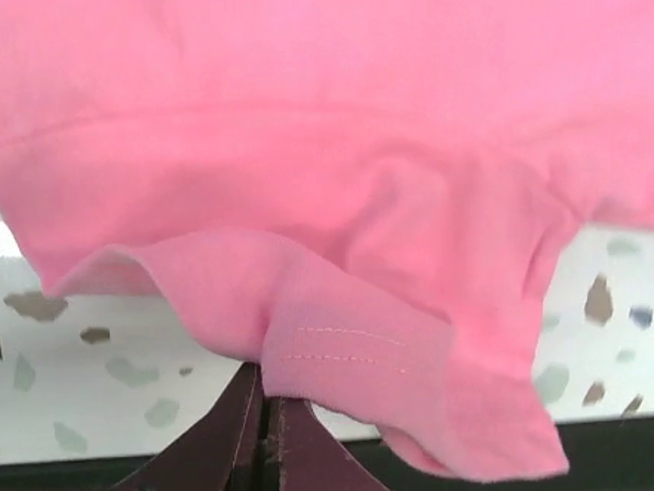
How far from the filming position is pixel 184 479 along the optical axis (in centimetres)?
7.6

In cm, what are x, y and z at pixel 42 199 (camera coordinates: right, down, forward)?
(-9.5, -1.5, 18.9)

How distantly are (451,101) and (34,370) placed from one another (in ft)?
0.58

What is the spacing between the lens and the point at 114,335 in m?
0.20

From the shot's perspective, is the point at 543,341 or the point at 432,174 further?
the point at 543,341

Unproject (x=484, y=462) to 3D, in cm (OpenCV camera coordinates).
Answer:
(6.0, 8.3, 21.8)

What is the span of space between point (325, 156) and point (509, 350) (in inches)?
4.06

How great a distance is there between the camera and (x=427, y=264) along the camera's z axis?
0.21 meters

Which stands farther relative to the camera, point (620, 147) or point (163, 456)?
point (620, 147)

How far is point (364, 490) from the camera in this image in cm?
7.3

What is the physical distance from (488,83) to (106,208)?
0.452 feet

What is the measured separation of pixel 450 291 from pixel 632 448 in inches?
4.71

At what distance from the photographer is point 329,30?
0.635 feet

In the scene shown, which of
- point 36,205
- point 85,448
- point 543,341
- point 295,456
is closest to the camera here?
point 295,456

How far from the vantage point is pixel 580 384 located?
0.24 m

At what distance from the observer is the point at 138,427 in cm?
21.6

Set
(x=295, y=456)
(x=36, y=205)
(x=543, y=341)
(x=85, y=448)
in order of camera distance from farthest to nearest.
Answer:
(x=543, y=341) → (x=85, y=448) → (x=36, y=205) → (x=295, y=456)

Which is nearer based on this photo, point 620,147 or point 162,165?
point 162,165

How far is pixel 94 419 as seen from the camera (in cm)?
21.2

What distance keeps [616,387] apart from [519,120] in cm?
12.3

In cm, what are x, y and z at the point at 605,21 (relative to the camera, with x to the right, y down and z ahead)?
(9.6, -7.7, 20.8)

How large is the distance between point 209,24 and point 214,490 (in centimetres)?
15.6

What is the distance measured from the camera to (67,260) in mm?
193
